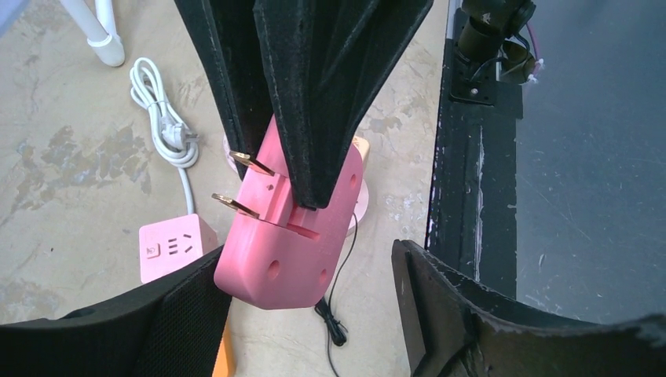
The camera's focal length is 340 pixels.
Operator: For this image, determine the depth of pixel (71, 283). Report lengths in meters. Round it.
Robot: Around 0.39 m
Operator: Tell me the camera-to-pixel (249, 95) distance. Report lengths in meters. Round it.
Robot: Around 0.09 m
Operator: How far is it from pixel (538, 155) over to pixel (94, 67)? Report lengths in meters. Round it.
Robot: Around 0.68 m
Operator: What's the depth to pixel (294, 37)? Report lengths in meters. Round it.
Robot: Around 0.07 m
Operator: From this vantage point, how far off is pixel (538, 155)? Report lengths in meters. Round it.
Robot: Around 0.48 m
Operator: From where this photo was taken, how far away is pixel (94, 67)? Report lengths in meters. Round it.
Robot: Around 0.52 m
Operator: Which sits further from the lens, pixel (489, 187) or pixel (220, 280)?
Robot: Pixel (489, 187)
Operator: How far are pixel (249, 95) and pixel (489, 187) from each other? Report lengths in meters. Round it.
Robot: Around 0.43 m
